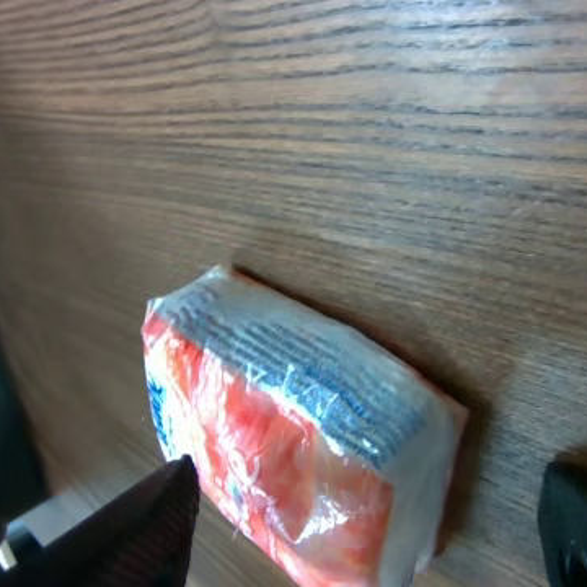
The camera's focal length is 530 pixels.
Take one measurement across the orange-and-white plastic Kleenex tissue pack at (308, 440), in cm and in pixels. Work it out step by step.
Actual size ≈ 7.8 cm
Opposite edges: (145, 317), (436, 538)
Apparent size = √((436 − 145)² + (538 − 317)²) = 365 px
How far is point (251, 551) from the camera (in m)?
0.191
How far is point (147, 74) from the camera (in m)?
0.132
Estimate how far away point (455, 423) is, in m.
0.100
